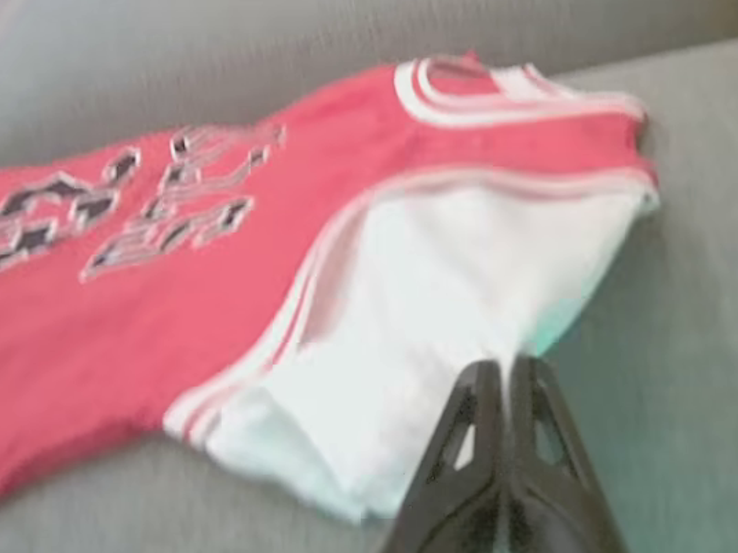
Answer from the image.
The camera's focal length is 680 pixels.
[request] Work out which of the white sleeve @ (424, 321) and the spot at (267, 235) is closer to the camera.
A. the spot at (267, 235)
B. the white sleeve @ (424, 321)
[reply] B.
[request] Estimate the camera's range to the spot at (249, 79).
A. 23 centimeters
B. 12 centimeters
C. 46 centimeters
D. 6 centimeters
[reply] C.
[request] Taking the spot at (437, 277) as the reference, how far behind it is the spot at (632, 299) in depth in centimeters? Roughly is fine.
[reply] 3 centimeters
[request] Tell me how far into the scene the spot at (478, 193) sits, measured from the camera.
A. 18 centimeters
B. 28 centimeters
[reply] A.
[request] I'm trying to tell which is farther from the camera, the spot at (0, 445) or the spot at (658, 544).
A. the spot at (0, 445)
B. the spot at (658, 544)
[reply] A.
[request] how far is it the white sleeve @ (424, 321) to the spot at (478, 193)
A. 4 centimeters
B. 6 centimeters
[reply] A.
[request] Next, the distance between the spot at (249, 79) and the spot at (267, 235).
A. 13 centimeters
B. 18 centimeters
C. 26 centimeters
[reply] C.
